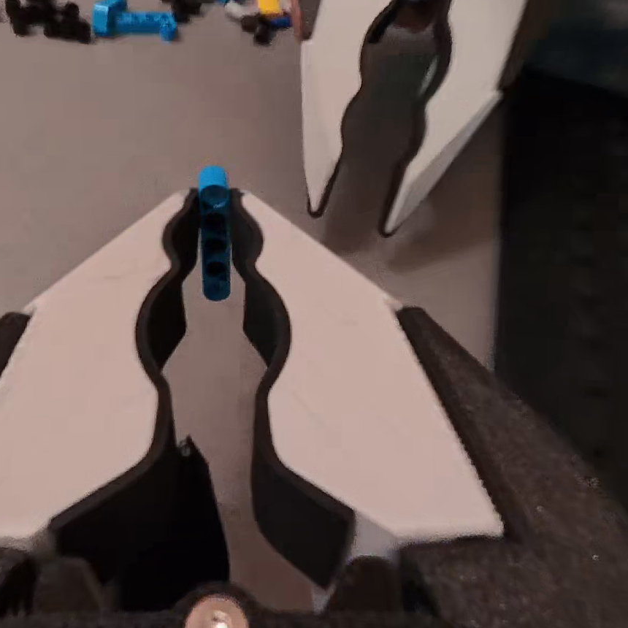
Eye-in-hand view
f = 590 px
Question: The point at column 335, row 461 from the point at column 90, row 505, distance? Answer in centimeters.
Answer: 3 centimeters

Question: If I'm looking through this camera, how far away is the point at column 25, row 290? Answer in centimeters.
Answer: 20 centimeters

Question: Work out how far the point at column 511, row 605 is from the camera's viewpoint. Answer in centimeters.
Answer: 6 centimeters

